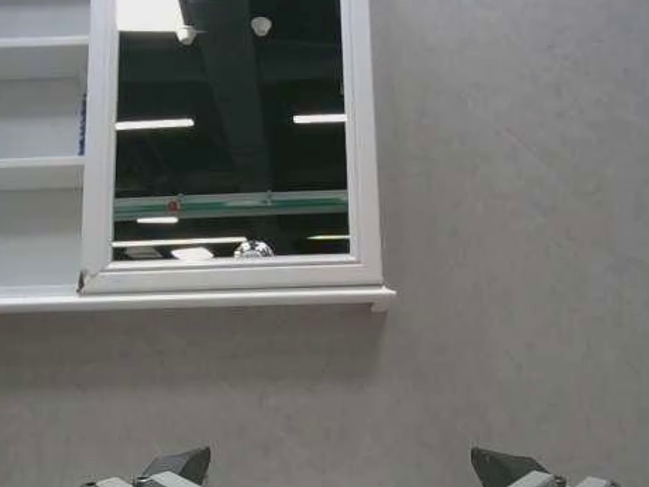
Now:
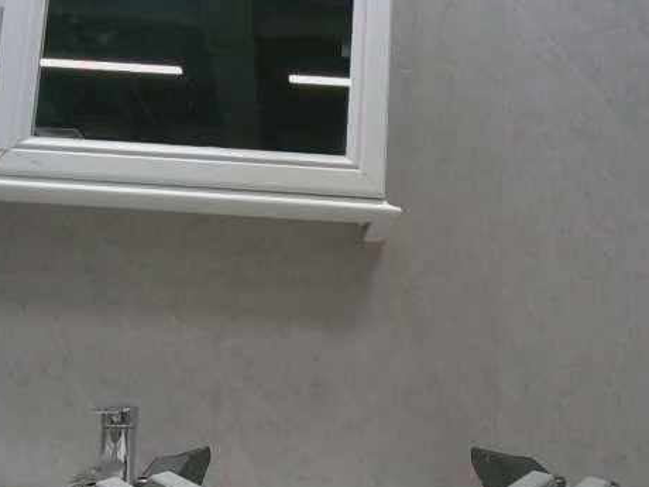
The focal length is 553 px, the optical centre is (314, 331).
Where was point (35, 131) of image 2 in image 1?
[114, 258]
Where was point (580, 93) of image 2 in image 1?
[536, 174]
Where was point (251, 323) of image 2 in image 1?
[287, 386]
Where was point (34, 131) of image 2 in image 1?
[113, 258]
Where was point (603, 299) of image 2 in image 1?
[569, 341]
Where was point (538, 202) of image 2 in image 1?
[509, 266]
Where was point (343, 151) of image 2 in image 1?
[347, 251]
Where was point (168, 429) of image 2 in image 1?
[229, 475]
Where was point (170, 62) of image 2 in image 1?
[208, 193]
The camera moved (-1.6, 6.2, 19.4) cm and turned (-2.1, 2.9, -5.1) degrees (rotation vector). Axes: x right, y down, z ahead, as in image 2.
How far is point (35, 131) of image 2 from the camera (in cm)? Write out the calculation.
Same point in image 1: (114, 258)
Lens distortion: small
Without the rotation = (114, 258) rotated by (2.1, -2.9, 5.1) degrees = (89, 216)
Parallax in y = 216 - 131 = 85 px
Pixels from centre = 216 - 331 = -115 px
Depth = (focal length * move down - pixels from centre * move ahead) / parallax = (553 * 6.2 - (-115) * 19.4) / 85 = (3428.6 - (-2231)) / 85 = 5659.6 / 85 = 66.6 cm
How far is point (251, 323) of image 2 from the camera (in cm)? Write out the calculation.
Same point in image 1: (287, 386)
Lens distortion: small
Without the rotation = (287, 386) rotated by (2.1, -2.9, 5.1) degrees = (255, 362)
Parallax in y = 362 - 323 = 39 px
Pixels from centre = 362 - 331 = 31 px
Depth = (focal length * move down - pixels from centre * move ahead) / parallax = (553 * 6.2 - 31 * 19.4) / 39 = (3428.6 - 601.4) / 39 = 2827.2 / 39 = 72.5 cm
